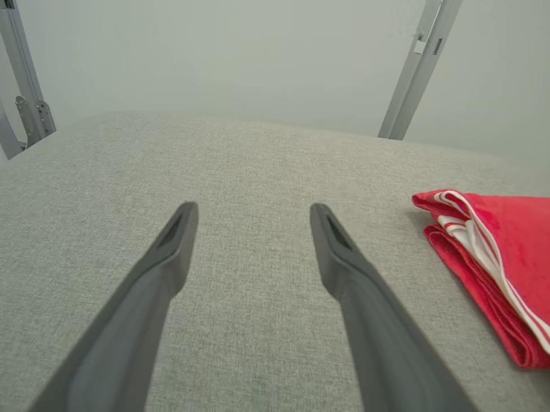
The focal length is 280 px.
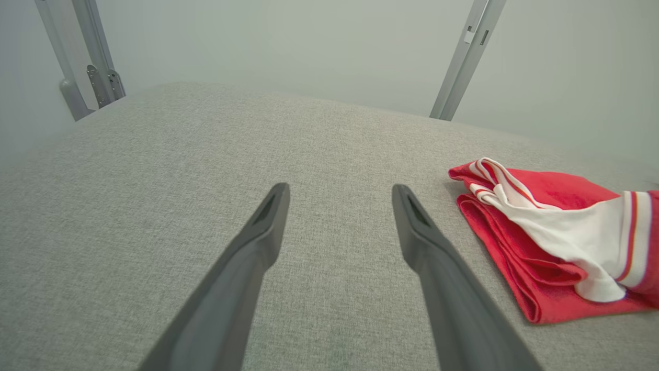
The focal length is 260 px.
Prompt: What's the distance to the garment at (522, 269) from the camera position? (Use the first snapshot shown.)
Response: Looks like 21.8 centimeters.

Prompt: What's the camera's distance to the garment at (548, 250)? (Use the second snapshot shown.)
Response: I'd say 19.3 centimeters.

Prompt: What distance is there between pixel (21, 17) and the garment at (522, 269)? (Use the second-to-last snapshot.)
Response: approx 104.4 centimeters

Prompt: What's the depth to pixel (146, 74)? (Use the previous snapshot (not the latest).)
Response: Looks like 68.8 centimeters.

